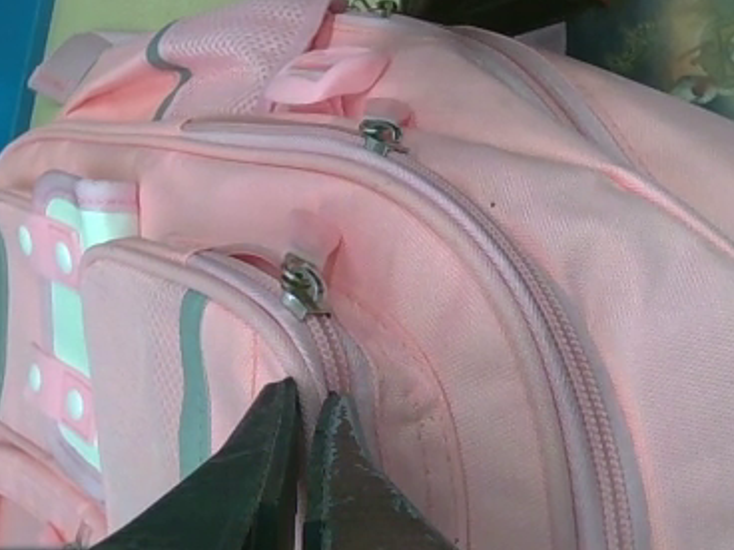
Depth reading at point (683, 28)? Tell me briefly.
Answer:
The depth is 33.8 cm.
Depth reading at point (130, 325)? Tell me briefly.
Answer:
The depth is 16.9 cm.
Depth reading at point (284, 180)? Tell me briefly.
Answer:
The depth is 18.4 cm.
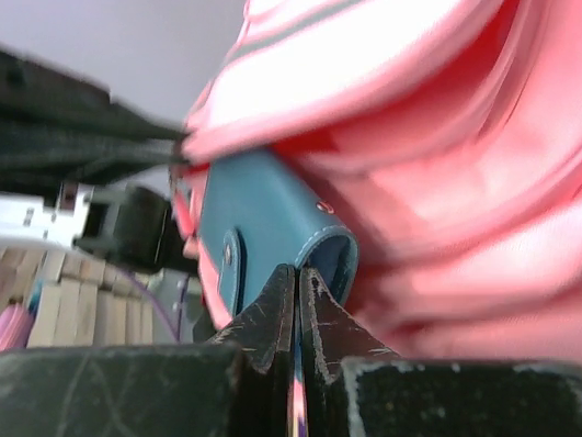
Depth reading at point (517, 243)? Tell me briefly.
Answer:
The depth is 12.7 cm.
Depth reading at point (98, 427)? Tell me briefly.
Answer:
The depth is 3.1 cm.
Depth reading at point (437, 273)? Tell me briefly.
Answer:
The depth is 14.5 cm.
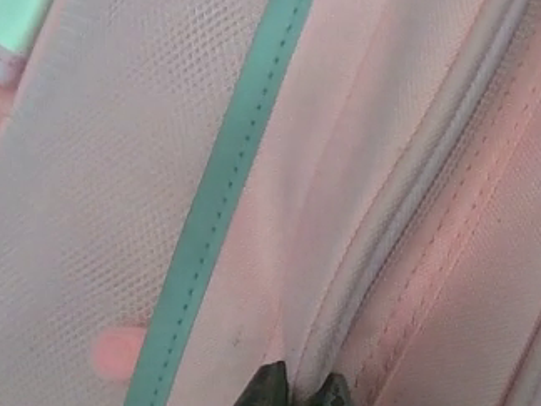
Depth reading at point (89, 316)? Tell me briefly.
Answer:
The depth is 16.6 cm.
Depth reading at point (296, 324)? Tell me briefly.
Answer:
The depth is 13.6 cm.
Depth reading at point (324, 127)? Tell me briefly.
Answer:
The depth is 15.5 cm.
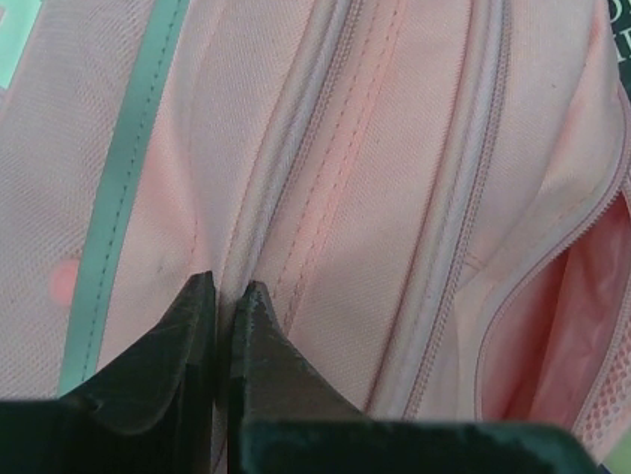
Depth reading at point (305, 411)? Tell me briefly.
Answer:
The depth is 7.3 cm.
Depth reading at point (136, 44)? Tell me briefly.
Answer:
The depth is 16.0 cm.
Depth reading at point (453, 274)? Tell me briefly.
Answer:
The depth is 15.2 cm.
